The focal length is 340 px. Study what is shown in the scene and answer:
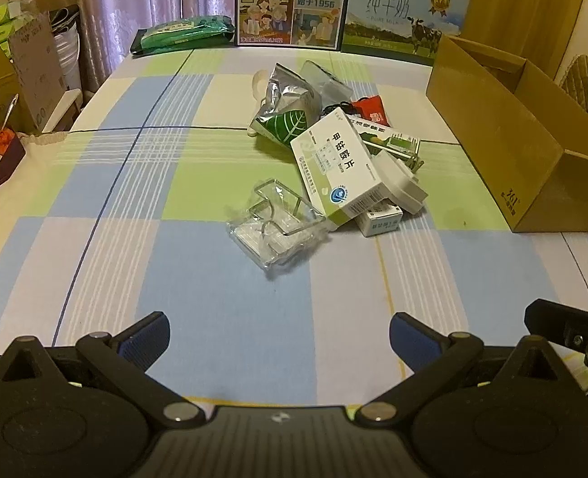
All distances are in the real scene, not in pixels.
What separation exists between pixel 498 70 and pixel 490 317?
0.49 m

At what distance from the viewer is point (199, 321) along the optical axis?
0.856ft

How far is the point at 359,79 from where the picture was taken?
564 mm

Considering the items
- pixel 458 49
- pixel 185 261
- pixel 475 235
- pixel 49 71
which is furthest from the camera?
pixel 49 71

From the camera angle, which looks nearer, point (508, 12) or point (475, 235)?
point (475, 235)

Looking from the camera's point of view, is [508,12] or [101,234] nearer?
[101,234]

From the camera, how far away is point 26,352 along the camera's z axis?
6.8 centimetres

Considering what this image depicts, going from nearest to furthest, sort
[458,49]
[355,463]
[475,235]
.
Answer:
[355,463] → [475,235] → [458,49]

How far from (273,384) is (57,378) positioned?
0.637 ft

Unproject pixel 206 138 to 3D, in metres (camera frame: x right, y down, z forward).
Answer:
(-0.113, -0.131, 0.415)

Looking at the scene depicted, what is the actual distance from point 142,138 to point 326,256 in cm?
29.4

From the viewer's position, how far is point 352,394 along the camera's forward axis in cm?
23.4

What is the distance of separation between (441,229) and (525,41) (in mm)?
868

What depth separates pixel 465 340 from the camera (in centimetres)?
8.9

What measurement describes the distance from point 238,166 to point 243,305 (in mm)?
182

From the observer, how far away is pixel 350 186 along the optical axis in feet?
1.00

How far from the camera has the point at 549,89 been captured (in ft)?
1.43

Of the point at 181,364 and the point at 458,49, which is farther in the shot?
the point at 458,49

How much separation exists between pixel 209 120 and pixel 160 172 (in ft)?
0.39

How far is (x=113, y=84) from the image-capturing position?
499 millimetres

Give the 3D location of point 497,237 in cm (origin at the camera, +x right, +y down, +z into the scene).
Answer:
(24.3, -0.1, 35.0)

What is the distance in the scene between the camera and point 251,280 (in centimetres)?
29.0

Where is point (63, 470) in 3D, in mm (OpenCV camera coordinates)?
(-38, 39, 36)
